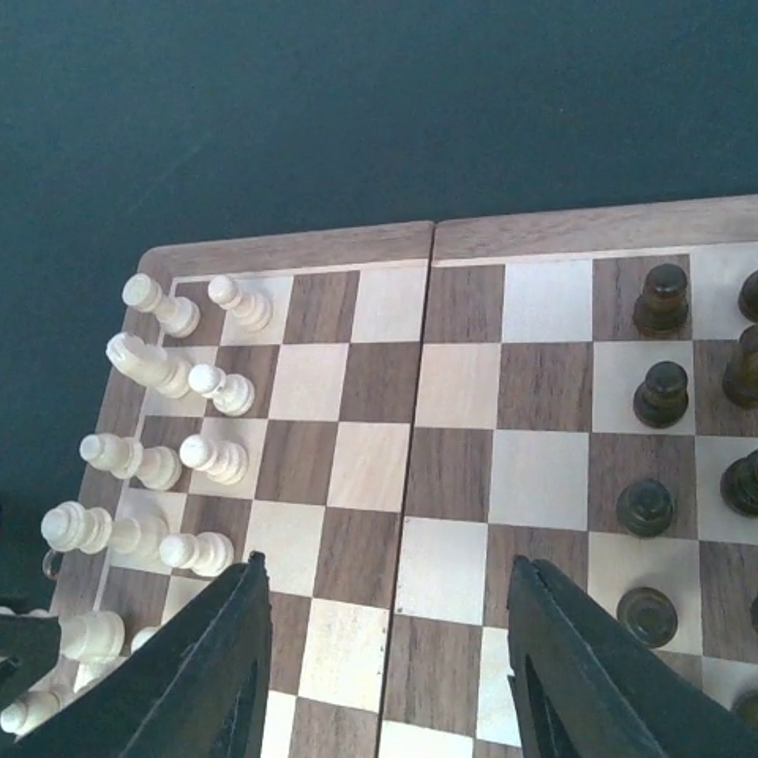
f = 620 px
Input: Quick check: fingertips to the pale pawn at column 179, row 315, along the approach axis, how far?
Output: 17.0 centimeters
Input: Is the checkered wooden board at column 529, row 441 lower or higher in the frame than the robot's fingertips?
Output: Higher
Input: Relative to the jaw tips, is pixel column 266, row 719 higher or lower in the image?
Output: Lower
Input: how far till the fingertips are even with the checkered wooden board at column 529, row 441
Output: 10.0 centimeters
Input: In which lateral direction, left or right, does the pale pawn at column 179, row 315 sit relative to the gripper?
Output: Left
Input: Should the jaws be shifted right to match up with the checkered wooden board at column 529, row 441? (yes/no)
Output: Yes
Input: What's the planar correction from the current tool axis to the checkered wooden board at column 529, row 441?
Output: Right 4.6 centimeters, then down 3.3 centimeters
